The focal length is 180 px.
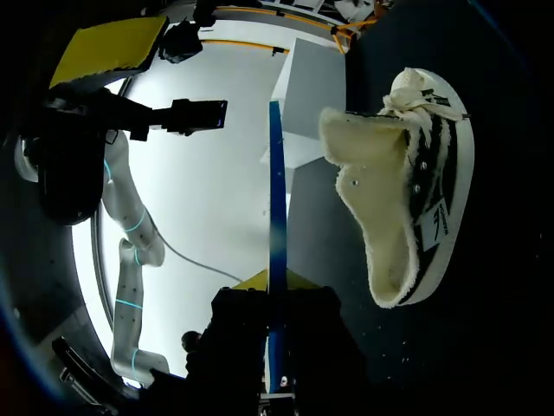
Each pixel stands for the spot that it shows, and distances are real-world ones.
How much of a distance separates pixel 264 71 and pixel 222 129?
748 millimetres

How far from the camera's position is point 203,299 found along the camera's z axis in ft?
4.766

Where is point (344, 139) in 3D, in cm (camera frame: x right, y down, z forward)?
(6.0, -5.9, 14.8)

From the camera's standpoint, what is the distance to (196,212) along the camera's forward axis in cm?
143.8

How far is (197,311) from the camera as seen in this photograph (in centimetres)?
142.9

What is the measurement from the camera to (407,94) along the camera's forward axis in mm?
98

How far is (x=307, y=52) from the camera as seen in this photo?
0.323 meters

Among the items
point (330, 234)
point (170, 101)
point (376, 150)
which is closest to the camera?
point (376, 150)

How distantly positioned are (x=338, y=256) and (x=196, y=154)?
144.7cm

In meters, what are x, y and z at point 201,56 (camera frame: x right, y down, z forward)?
(-0.794, -1.560, 1.322)

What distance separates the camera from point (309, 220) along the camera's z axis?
1.631ft

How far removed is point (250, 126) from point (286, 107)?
1.275 metres

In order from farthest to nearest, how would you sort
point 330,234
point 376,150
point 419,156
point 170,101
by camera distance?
point 170,101 > point 330,234 > point 376,150 > point 419,156

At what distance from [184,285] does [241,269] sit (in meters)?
0.571

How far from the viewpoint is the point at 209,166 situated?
143.5cm

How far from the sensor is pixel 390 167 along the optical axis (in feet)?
0.497

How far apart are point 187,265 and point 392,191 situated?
5.433ft

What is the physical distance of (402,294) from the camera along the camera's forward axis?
119 mm

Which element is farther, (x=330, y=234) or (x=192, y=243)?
(x=192, y=243)

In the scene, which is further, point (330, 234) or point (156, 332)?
point (156, 332)

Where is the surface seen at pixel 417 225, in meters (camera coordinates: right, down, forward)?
(0.097, 0.014, 0.098)

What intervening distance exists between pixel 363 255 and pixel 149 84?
7.319ft

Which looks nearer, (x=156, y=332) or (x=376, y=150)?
(x=376, y=150)
